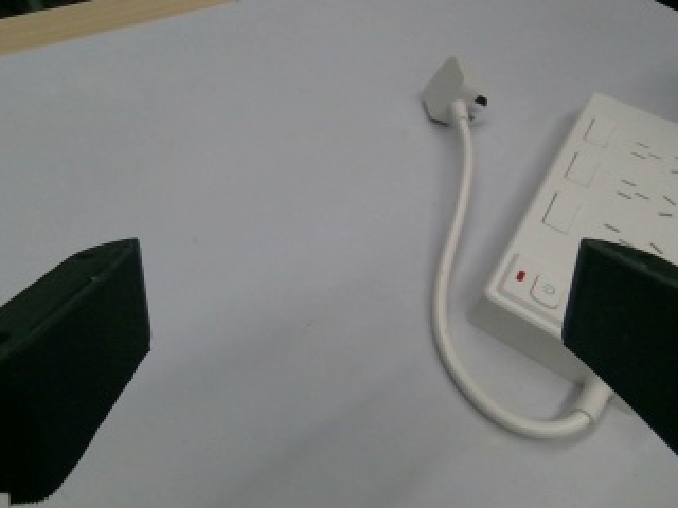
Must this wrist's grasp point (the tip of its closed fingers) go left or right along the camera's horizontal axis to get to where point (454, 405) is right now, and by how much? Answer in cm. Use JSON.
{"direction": "right", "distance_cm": 4.5}

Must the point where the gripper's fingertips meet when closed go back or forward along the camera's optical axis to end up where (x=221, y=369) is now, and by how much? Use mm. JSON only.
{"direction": "forward", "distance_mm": 93}

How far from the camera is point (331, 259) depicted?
24.8 centimetres

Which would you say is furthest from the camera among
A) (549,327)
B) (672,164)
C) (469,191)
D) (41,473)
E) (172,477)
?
(672,164)

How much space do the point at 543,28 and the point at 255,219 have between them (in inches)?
13.88

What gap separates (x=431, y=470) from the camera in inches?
7.45

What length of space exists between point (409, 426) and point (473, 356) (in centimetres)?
4.9

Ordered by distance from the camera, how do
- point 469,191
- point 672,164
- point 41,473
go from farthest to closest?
point 672,164 > point 469,191 > point 41,473

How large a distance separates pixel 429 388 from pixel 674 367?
14.3cm

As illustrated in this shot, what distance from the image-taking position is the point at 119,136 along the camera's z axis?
28.5 centimetres

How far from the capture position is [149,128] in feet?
0.958

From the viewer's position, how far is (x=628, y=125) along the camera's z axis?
1.025ft

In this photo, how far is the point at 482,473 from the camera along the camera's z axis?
0.191 metres

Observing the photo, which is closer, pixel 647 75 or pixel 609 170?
pixel 609 170

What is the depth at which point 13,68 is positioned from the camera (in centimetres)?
31.2

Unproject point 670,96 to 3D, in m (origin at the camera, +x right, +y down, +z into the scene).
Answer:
(0.275, -0.131, 0.387)

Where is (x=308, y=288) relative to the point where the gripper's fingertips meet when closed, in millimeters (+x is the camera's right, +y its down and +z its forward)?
(-23, 16, 123)

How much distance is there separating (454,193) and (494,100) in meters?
0.113

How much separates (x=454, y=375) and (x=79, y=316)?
0.175 m

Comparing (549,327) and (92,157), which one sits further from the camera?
(92,157)

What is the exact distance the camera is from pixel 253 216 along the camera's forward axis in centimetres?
25.9

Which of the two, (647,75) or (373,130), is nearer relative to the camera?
(373,130)

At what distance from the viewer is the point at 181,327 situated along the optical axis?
0.214 meters

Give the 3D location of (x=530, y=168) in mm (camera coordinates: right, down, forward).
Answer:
(129, -58, 311)

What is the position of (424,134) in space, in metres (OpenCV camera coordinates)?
(0.059, -0.083, 0.320)

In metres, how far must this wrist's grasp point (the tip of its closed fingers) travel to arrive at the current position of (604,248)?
0.050

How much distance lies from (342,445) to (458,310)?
9.1 centimetres
